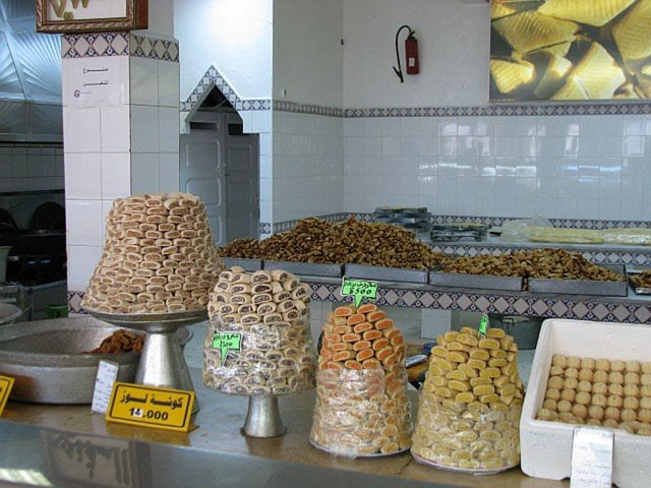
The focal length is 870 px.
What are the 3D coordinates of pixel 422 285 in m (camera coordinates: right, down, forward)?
(0.71, 0.30, 6.29)

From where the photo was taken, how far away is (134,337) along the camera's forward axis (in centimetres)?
369

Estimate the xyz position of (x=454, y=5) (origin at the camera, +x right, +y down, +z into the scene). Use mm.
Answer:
(1516, -2811, 10195)

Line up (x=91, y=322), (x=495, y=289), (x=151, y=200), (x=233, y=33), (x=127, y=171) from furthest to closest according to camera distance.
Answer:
(x=233, y=33) → (x=495, y=289) → (x=127, y=171) → (x=91, y=322) → (x=151, y=200)

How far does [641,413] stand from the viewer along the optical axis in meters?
2.61

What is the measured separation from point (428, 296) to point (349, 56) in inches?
213

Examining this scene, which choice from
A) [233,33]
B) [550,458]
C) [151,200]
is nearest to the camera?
[550,458]

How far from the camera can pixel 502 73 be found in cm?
942

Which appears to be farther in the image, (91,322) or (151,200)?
(91,322)

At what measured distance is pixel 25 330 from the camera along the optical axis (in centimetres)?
375

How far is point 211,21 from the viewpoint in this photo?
9.47 metres

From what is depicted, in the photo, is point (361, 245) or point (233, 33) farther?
point (233, 33)

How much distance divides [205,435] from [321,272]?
370 cm

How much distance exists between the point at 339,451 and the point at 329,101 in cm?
829

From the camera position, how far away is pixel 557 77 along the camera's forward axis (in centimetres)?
920

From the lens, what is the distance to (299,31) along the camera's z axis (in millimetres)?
9750

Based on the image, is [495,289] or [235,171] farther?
[235,171]

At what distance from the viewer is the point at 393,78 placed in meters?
10.6

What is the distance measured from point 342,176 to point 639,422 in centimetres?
861

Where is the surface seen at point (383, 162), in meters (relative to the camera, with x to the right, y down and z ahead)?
(0.73, -1.02, 10.79)

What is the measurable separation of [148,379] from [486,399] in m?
1.28

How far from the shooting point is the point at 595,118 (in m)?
9.58

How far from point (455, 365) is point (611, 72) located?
7.26 metres
